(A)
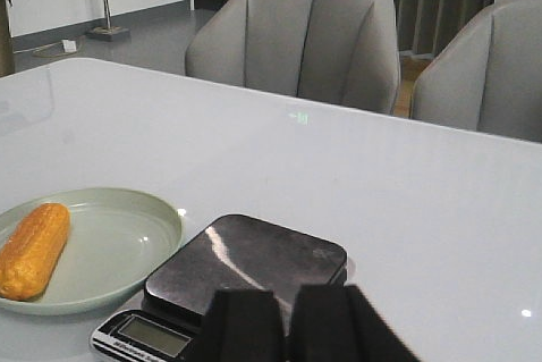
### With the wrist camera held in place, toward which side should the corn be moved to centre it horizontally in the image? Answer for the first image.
Right.

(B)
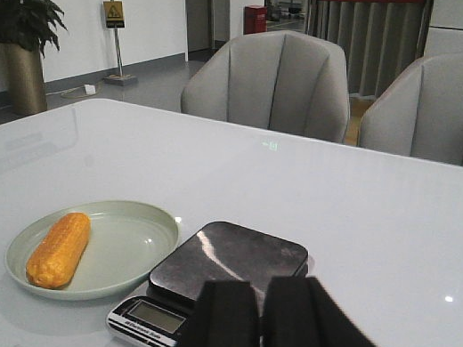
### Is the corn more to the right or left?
Left.

